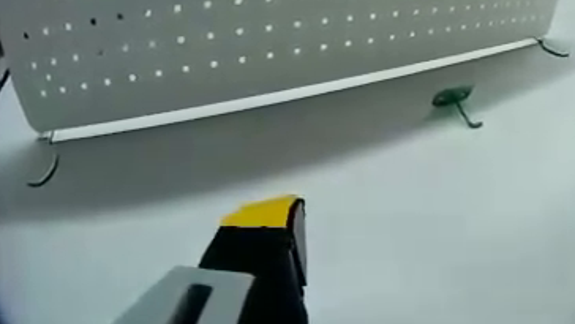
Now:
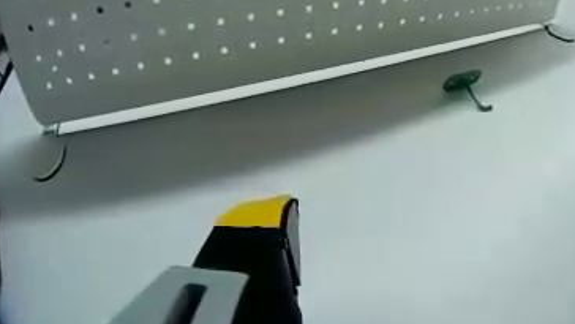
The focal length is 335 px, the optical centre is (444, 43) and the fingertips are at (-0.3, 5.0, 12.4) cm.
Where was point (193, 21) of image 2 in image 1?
[183, 34]
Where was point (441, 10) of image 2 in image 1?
[431, 25]
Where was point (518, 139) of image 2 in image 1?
[512, 153]
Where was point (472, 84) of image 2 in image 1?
[462, 100]
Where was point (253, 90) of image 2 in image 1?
[240, 105]
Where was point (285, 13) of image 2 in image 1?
[273, 28]
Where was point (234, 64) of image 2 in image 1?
[221, 78]
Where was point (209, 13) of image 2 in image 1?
[198, 27]
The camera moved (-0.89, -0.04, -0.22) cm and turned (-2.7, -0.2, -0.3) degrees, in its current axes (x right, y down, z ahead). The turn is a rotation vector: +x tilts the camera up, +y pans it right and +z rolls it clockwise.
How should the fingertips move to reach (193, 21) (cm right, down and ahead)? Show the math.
Match in image 1: (183, 34)
Lens distortion: too large to triangulate
Estimated depth ~ 20.2 cm
Right of the camera ~ -19.1 cm
Down from the camera ~ -1.7 cm
From the fingertips = (right, down, depth) - fingertips = (-19.1, -1.7, 20.2) - (-0.3, 5.0, 12.4) = (-18.8, -6.7, 7.8) cm
Between the fingers? no
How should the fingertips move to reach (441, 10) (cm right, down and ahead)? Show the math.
Match in image 1: (431, 25)
Lens distortion: small
Without the rotation = (431, 25) rotated by (2.7, 0.2, 0.3) degrees = (432, 9)
Parallax in x = 432 - 441 = -9 px, too small to triangulate
Estimated depth ~ 37.6 cm
Right of the camera = (x - centre x) * depth / focal length = (441 - 444) * 37.6 / 335 = -0.3 cm
Down from the camera = (y - centre y) * depth / focal length = (10 - 43) * 37.6 / 335 = -3.7 cm
From the fingertips = (right, down, depth) - fingertips = (-0.3, -3.7, 37.6) - (-0.3, 5.0, 12.4) = (0.0, -8.7, 25.2) cm
Between the fingers? no
